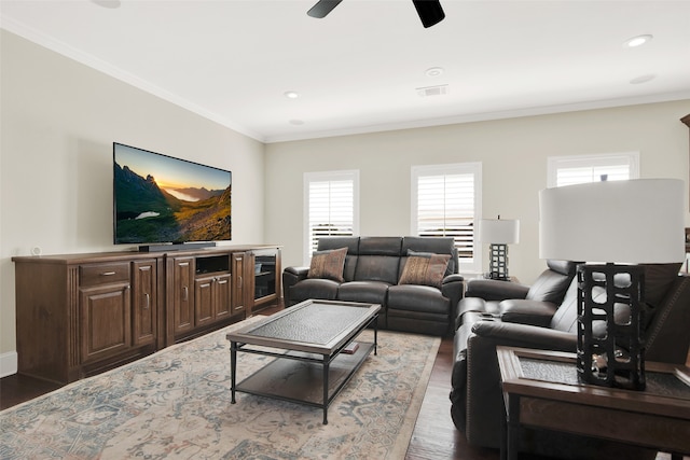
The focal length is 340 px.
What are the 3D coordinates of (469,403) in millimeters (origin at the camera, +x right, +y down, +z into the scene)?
(629, 877, 1738)

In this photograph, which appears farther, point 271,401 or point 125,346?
point 125,346

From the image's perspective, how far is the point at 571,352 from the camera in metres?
1.58

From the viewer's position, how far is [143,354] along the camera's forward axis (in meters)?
3.14

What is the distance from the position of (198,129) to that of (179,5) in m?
2.18

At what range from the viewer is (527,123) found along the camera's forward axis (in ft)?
15.0

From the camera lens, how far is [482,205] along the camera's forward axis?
15.6 ft

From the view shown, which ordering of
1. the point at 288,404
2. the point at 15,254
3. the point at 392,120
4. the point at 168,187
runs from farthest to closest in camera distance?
the point at 392,120 → the point at 168,187 → the point at 15,254 → the point at 288,404

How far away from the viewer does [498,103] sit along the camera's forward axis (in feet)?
14.3

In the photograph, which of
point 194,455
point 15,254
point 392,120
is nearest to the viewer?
point 194,455

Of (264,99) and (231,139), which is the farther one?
(231,139)

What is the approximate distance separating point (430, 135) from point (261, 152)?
283 cm

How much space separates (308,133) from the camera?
5582 millimetres

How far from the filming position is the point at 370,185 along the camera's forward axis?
5344 millimetres

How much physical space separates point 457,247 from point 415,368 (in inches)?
96.8

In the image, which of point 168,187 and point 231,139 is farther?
point 231,139

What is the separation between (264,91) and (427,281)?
2.91 m

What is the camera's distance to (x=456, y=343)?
232 cm

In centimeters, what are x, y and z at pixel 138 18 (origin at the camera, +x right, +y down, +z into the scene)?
(-157, -160, 261)

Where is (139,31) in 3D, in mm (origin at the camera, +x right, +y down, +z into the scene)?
(-1656, -1600, 2775)

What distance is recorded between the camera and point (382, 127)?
5.21 meters

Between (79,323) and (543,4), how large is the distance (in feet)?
13.5

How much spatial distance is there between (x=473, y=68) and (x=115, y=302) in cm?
391
